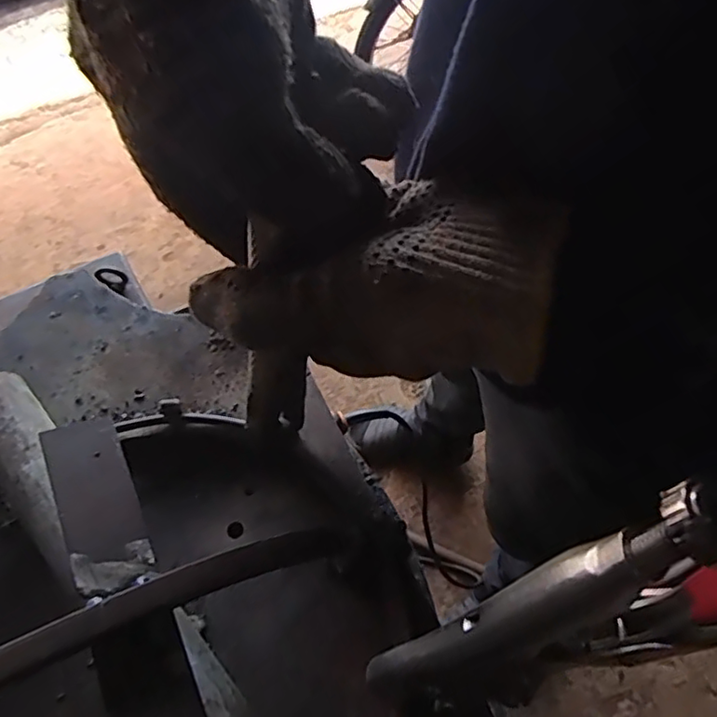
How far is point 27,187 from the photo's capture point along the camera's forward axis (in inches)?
70.55

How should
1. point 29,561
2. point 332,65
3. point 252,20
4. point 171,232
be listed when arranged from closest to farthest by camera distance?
point 252,20, point 332,65, point 29,561, point 171,232

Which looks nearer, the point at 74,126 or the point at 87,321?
the point at 87,321

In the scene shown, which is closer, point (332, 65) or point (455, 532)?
point (332, 65)

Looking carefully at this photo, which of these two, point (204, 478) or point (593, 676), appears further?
point (593, 676)

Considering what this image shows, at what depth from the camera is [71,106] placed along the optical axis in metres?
2.10

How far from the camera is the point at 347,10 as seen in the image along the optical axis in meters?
1.41

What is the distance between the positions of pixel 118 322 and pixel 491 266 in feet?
0.81

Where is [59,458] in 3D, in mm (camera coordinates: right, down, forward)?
(-109, 36, 223)

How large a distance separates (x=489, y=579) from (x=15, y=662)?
90.1 cm

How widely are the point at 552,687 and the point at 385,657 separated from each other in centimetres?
94.9

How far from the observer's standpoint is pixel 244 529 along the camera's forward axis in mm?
305

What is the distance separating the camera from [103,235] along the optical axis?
63.20 inches

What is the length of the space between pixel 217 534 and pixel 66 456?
0.339ft

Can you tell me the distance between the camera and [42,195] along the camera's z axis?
175.6 centimetres

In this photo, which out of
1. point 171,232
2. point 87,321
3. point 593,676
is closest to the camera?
point 87,321

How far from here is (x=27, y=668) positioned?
17.9 centimetres

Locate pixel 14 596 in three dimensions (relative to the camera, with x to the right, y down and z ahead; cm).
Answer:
(-16.5, 11.4, 29.3)

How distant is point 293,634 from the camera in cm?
27.4

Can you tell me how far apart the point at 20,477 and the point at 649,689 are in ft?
3.55

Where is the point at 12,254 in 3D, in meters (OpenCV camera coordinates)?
(-0.894, -0.268, 1.580)

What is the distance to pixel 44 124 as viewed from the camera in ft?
6.66

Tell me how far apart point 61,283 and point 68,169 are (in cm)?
168.6
